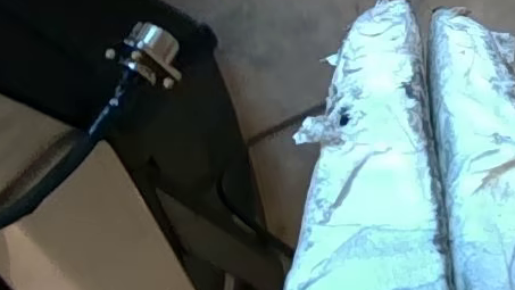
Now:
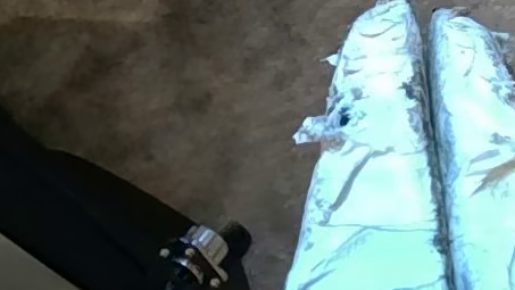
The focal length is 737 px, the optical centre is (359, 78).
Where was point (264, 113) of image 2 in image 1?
out of view
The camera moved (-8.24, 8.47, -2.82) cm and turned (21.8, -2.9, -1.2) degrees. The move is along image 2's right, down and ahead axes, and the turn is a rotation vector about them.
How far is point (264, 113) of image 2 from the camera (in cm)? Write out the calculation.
Match in image 1: out of view, so can't triangulate
Estimated depth ≈ 59.1 cm
